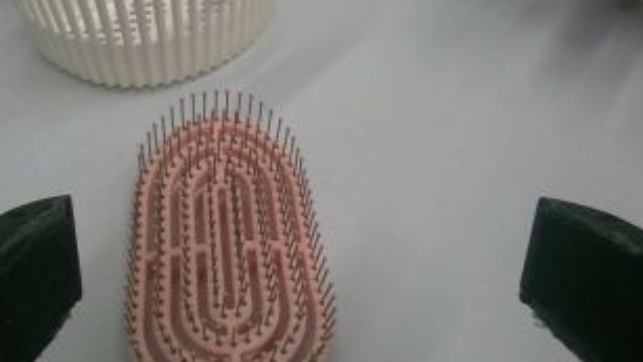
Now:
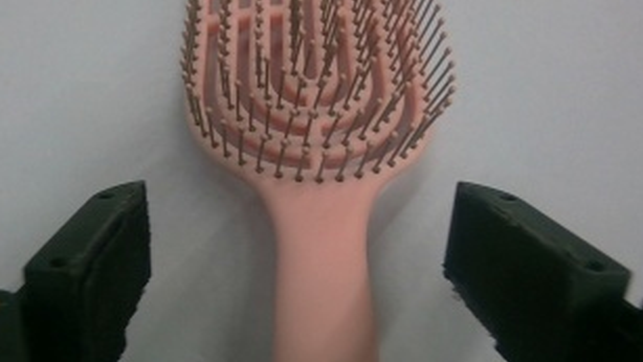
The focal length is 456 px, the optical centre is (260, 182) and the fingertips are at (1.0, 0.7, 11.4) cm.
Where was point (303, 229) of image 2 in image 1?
out of view
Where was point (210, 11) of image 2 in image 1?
[147, 250]
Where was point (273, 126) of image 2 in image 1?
[200, 356]
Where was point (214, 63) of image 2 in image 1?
[151, 299]
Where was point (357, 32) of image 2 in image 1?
[265, 263]
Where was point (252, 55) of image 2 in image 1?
[182, 291]
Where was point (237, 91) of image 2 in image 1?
[171, 324]
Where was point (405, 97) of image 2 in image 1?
[306, 316]
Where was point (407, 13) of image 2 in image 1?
[304, 240]
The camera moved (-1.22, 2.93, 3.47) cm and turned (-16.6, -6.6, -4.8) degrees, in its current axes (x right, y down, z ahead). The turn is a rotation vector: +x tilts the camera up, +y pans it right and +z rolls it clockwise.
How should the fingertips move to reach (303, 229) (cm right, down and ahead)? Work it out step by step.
Same point in image 1: out of view, so can't triangulate
Depth by eye ≈ 10.5 cm
Right of the camera = (x - centre x) · depth / focal length = (303 - 260) · 10.5 / 456 = 1.0 cm
Down from the camera = (y - centre y) · depth / focal length = (229 - 182) · 10.5 / 456 = 1.1 cm
Offset = (right, down, depth) - fingertips = (1.0, 1.1, 10.5) - (1.0, 0.7, 11.4) = (0.0, 0.4, -0.9) cm
Between the fingers? yes
